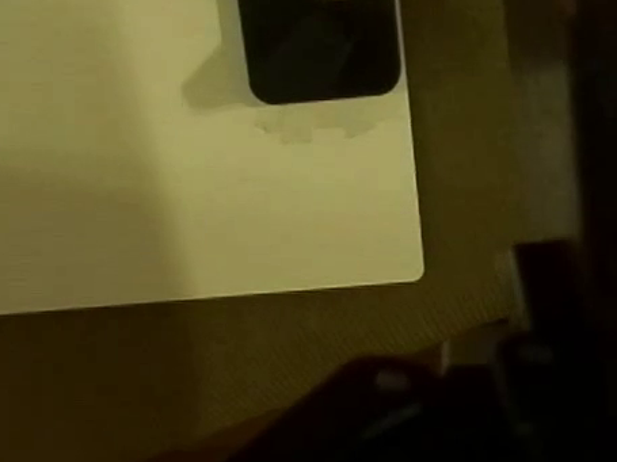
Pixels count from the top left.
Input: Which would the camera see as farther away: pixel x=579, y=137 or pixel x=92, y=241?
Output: pixel x=92, y=241
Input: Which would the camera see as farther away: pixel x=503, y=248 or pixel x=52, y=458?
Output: pixel x=52, y=458
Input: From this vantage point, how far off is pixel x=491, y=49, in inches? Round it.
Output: about 16 inches
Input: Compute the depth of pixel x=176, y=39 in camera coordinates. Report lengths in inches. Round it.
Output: about 16 inches
